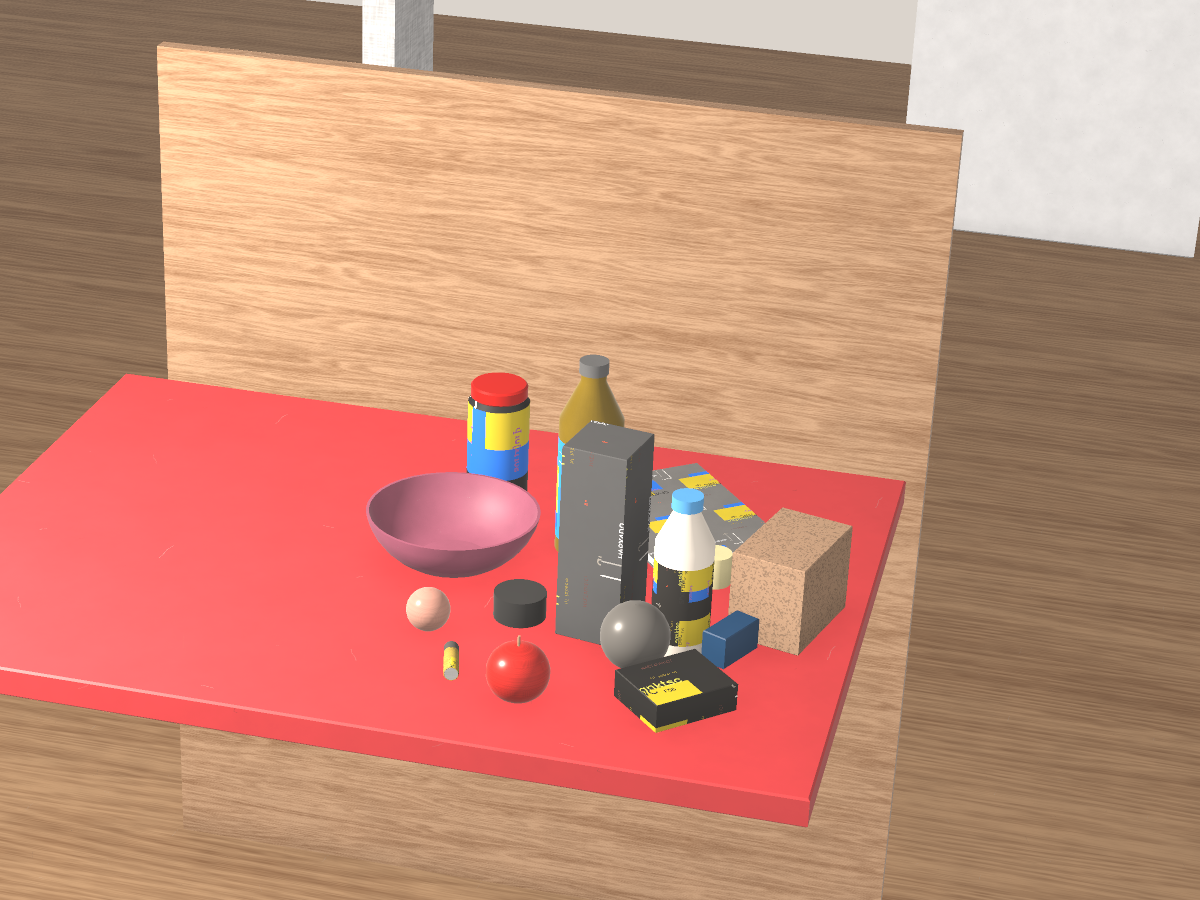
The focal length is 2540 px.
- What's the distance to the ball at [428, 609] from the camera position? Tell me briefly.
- The camera is 2.43 m from the ball at [428, 609].
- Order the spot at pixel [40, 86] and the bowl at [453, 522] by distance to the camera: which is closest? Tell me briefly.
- It's the bowl at [453, 522].
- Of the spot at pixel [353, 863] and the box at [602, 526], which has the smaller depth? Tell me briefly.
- That would be the box at [602, 526].
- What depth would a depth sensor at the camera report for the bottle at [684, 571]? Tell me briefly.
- About 2.38 m.
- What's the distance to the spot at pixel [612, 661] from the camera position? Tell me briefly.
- Around 2.39 m.
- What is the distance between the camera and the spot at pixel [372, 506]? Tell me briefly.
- I'd estimate 2.58 m.
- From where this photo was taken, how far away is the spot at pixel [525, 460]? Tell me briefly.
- The spot at pixel [525, 460] sits about 2.66 m away.
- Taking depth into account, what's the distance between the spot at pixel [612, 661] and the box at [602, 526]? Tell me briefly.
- approx 0.13 m
